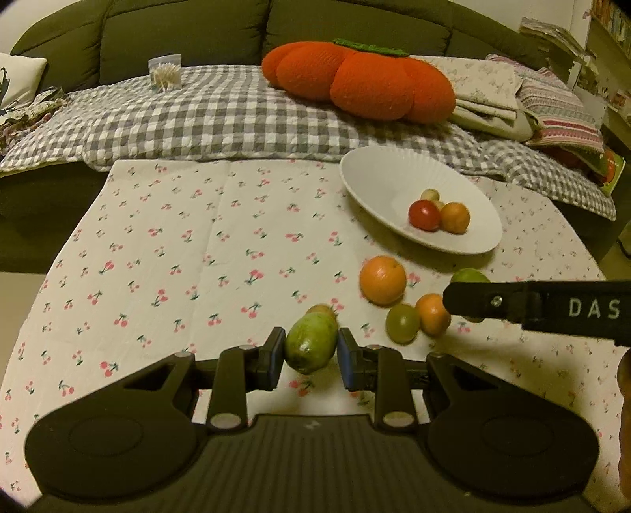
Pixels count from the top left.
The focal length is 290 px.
distance from the green fruit at (x=312, y=339) to the small fruit at (x=424, y=214)? Answer in millimetres.
222
How much is the width of the green fruit at (x=312, y=339)? Answer in millimetres.
24
The small orange at (x=382, y=275) width? Answer in millimetres.
40
What distance is the small fruit at (x=424, y=214) from the camera at? Answer in millimetres.
300
